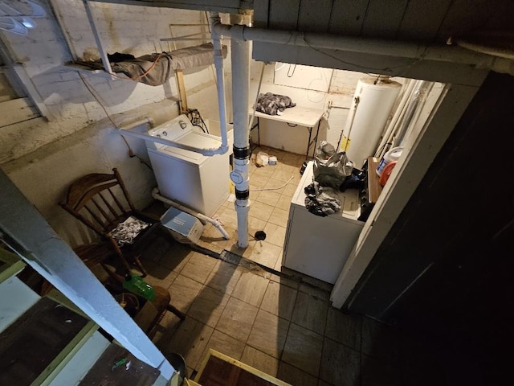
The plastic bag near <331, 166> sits 7 feet from the camera.
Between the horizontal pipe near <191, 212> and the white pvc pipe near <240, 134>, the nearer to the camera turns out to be the white pvc pipe.
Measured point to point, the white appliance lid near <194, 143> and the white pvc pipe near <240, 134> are 3 feet apart.
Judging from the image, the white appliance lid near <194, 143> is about 2 feet long.
